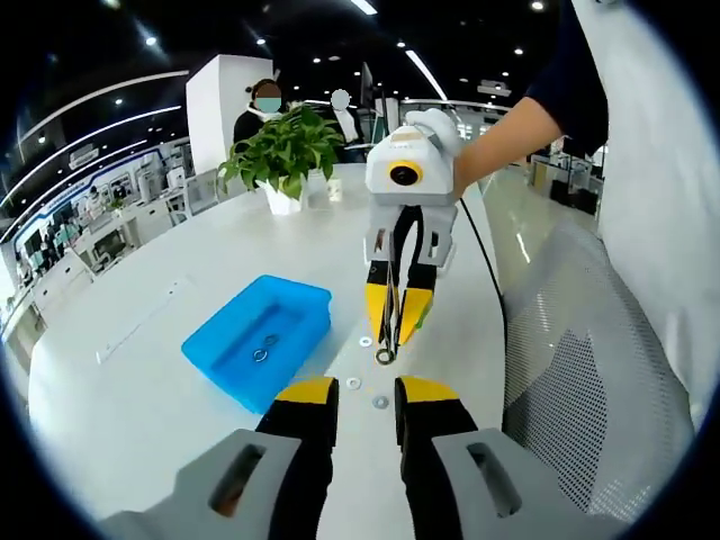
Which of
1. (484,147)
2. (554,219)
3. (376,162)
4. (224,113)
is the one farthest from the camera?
(554,219)

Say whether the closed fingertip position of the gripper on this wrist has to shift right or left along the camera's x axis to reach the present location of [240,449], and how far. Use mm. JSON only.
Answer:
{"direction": "left", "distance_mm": 37}

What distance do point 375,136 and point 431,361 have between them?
190.3 centimetres

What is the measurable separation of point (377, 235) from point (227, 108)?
341.1 centimetres

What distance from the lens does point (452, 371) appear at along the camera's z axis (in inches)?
9.15

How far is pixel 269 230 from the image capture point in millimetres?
620

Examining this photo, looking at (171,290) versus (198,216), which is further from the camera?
(198,216)

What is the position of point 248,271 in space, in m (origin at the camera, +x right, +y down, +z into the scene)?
(-0.234, 0.001, 0.436)

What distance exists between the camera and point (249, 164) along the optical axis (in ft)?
1.902

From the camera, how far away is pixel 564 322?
0.654 feet

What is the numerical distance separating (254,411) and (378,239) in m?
0.208

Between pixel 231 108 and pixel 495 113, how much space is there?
18.232 feet

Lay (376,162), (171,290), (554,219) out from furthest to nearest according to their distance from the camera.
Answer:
(554,219)
(171,290)
(376,162)

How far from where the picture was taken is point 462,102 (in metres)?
4.297

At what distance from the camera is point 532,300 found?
27.2cm

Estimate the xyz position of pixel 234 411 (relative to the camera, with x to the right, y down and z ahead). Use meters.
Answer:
(-0.139, 0.150, 0.194)

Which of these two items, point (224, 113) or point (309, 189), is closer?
point (309, 189)

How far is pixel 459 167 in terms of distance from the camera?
24.0 cm

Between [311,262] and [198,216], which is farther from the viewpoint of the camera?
[198,216]

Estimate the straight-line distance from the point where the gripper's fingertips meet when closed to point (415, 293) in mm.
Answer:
87

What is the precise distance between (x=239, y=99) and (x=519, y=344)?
12.179 feet

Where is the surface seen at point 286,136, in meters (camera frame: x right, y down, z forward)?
(-0.212, -0.364, 0.545)

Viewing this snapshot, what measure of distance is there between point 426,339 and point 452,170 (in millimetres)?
195

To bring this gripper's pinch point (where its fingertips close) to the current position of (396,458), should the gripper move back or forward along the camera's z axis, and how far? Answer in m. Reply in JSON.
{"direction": "forward", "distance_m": 0.043}

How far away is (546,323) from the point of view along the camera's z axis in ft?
0.749

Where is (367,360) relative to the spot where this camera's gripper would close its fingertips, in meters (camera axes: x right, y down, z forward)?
(-0.001, 0.043, 0.141)

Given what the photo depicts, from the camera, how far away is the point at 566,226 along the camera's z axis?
0.232 metres
